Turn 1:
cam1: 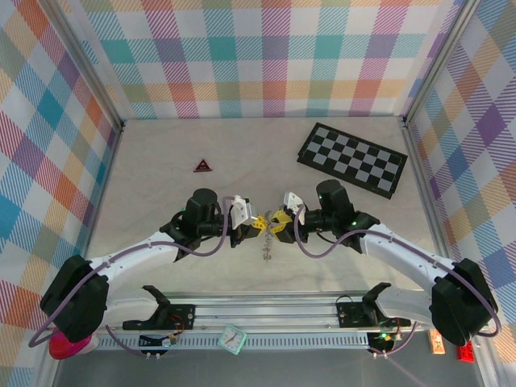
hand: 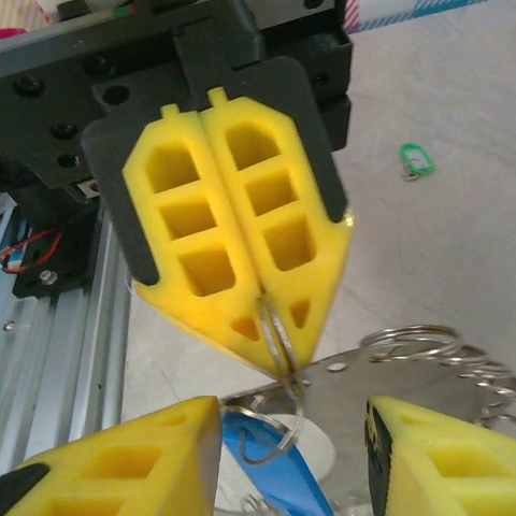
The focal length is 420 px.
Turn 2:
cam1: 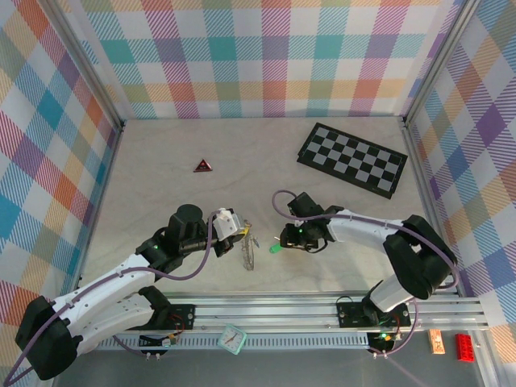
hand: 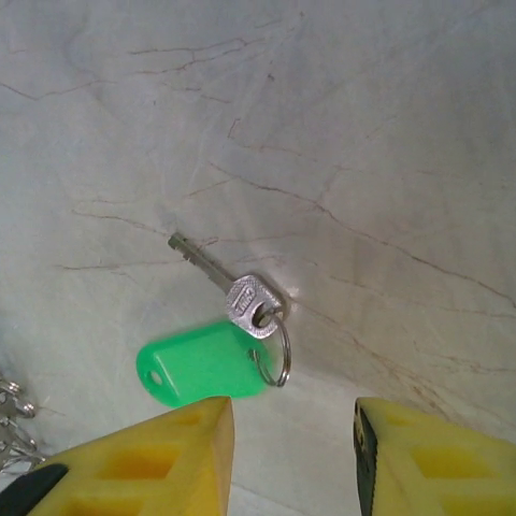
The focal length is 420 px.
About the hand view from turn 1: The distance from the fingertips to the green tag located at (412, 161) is 34.9 cm.
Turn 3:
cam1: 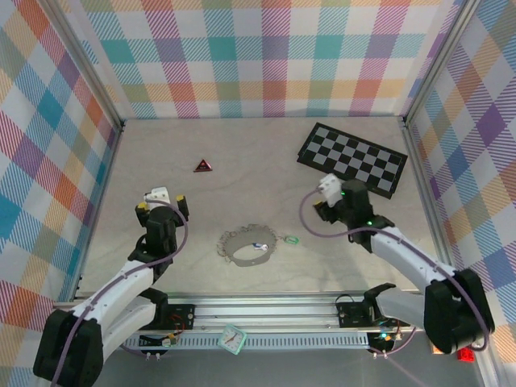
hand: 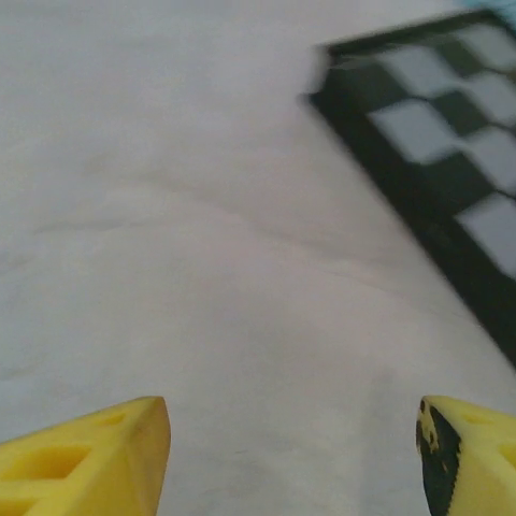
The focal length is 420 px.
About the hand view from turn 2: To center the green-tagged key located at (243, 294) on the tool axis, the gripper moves 1.2 cm to the left and 1.8 cm up.
